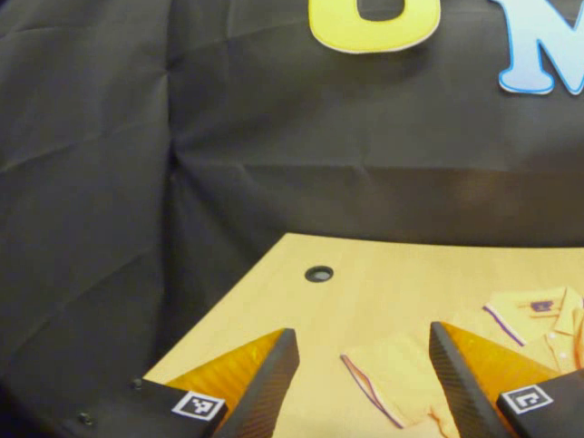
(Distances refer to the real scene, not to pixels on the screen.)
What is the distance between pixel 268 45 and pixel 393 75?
1.074ft

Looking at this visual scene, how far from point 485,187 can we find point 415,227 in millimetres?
190

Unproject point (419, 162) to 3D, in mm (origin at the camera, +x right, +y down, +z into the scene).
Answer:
(264, -134, 553)

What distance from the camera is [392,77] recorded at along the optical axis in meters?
0.509

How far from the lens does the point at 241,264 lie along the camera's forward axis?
91.8 centimetres

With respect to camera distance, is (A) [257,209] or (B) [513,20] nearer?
(B) [513,20]

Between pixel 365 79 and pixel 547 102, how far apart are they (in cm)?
40.5

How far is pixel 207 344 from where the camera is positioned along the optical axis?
402 millimetres

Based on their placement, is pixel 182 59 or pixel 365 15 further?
pixel 182 59

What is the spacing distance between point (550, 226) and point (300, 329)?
1.940 feet

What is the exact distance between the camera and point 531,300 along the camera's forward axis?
0.330m

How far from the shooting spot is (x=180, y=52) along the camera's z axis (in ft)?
2.396

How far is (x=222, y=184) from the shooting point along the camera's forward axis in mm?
819

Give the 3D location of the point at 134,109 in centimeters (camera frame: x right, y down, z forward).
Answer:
(-50.4, -35.5, 73.7)

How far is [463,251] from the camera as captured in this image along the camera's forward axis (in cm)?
53.3

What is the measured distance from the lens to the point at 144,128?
0.781 meters

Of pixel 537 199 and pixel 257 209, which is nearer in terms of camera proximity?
pixel 537 199

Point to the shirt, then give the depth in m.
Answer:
(549, 320), 0.281 m
